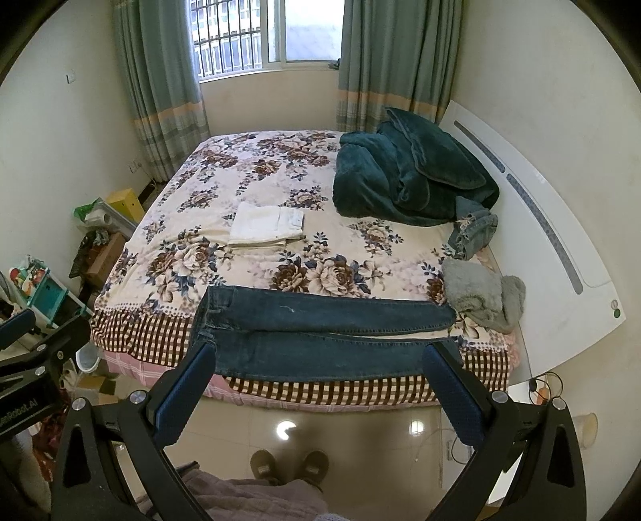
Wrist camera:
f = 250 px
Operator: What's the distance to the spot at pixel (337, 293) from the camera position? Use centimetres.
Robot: It's roughly 79.4 centimetres from the lens.
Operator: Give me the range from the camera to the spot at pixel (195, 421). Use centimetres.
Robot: 88.4 centimetres or so.
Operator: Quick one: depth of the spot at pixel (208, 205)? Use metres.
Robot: 1.063 metres or so.
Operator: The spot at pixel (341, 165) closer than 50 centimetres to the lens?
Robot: No
